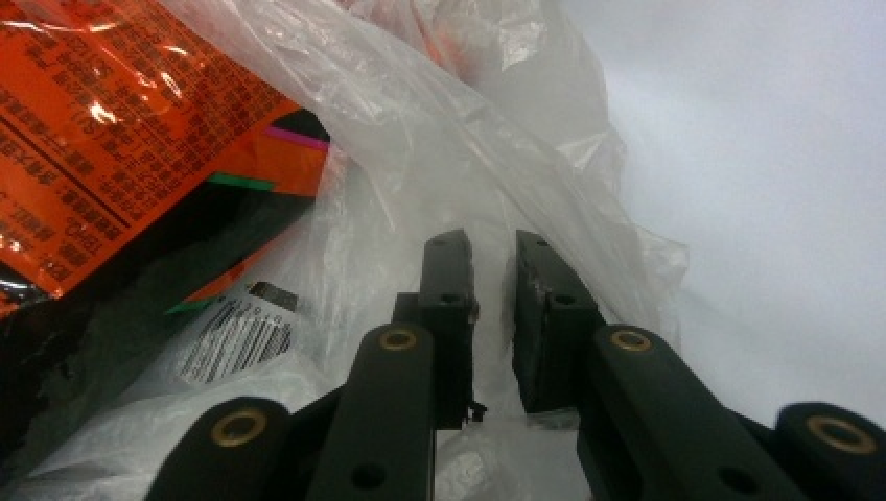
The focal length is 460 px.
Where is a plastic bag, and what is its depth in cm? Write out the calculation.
Pixel: (475, 136)
Edge pixels: (241, 284), (614, 184)
Size in pixels = √((614 - 241)² + (284 - 184)²) = 386 px
Real size ≈ 10.5 cm
Depth = focal length · real size / size in pixels = 460 · 10.5 / 386 = 12.5 cm
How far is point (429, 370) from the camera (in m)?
0.065
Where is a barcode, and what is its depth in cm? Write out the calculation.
Pixel: (245, 337)
Edge pixels: (218, 309), (243, 369)
Size in pixels = √((243 - 218)² + (369 - 309)²) = 65 px
Real size ≈ 1.5 cm
Depth = focal length · real size / size in pixels = 460 · 1.5 / 65 = 10.6 cm
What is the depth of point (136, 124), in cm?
9.3
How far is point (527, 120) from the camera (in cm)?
14.3
